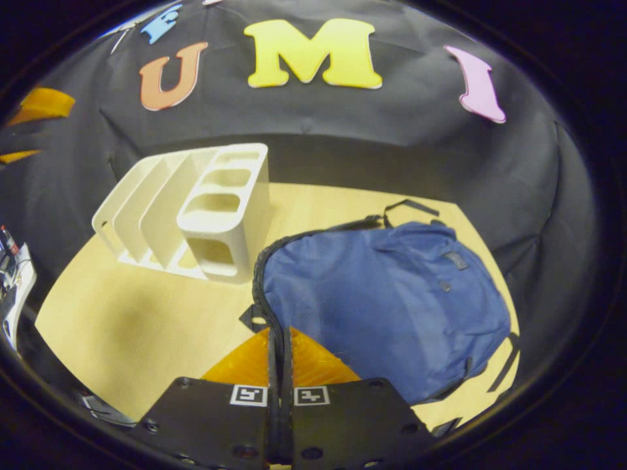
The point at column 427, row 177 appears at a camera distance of 593mm.
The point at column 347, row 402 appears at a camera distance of 54mm.
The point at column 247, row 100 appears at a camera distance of 496mm.
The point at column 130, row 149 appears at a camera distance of 457mm.
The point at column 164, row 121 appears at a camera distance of 464mm.
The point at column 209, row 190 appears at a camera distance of 330mm.
